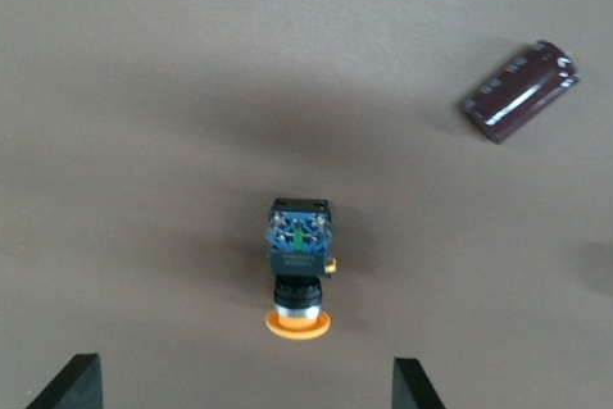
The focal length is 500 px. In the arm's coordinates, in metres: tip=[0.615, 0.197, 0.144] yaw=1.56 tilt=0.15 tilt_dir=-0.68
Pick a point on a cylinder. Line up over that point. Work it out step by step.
Cylinder: pixel (539, 76)
Going straight down, the gripper lands at: (282, 244)
Error right in the picture ≈ 0.131 m
Error up in the picture ≈ 0.092 m
Picture right, in the arm's axes = (cos(yaw), sin(yaw)) = (cos(1.56), sin(1.56)) = (0.011, 1.000)
Picture up, in the arm's axes = (-sin(yaw), cos(yaw)) = (-1.000, 0.011)
Move = error right * picture right + error up * picture up = 0.131 * (0.011, 1.000) + 0.092 * (-1.000, 0.011) = (-0.091, 0.132) m
Goal = tip + move = (0.615, 0.197) + (-0.091, 0.132) = (0.524, 0.329) m
Distance to move = sqrt((-0.091)^2 + 0.132^2) = 0.160 m
Lined up already (within 0.02 m)? 0.160 >= 0.02, so no
